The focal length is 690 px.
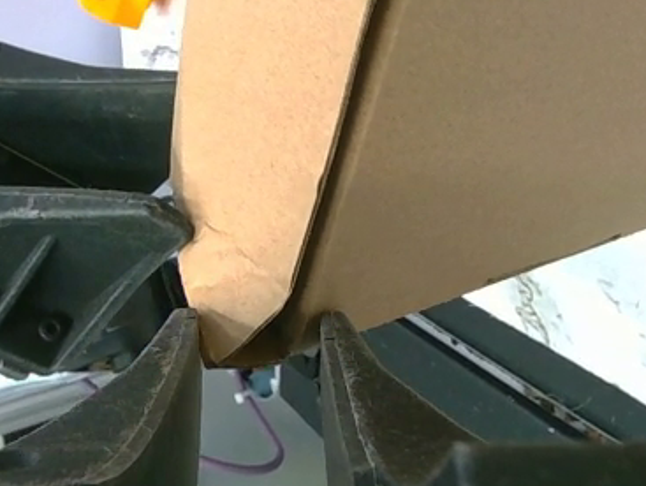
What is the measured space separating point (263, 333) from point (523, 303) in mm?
191

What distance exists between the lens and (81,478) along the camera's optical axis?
0.065 metres

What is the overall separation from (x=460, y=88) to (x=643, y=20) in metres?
0.053

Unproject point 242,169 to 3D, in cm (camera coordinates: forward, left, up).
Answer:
(14.4, 1.7, 1.5)

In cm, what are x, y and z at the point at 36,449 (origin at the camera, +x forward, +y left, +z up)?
(7.6, 3.2, -2.3)

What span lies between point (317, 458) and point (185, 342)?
1.313 feet

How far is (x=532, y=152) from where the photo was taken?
6.57 inches

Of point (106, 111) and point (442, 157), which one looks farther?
point (106, 111)

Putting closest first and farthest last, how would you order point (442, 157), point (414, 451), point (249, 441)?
point (414, 451) < point (442, 157) < point (249, 441)

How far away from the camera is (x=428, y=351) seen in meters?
0.378

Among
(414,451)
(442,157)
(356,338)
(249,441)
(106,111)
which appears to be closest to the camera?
(414,451)

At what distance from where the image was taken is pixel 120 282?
6.61 inches

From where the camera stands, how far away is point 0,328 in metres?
0.179

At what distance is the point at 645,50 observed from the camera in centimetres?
16.7

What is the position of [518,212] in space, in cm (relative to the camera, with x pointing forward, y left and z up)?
(18.1, -5.1, 0.8)

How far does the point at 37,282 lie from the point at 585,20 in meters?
0.144

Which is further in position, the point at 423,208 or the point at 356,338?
the point at 423,208

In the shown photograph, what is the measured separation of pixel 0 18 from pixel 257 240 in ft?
1.944

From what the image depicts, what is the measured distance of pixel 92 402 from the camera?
0.308 ft

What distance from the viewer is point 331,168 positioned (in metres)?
0.138

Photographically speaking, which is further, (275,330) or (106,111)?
(106,111)

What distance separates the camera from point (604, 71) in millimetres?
163

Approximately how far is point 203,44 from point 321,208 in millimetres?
41
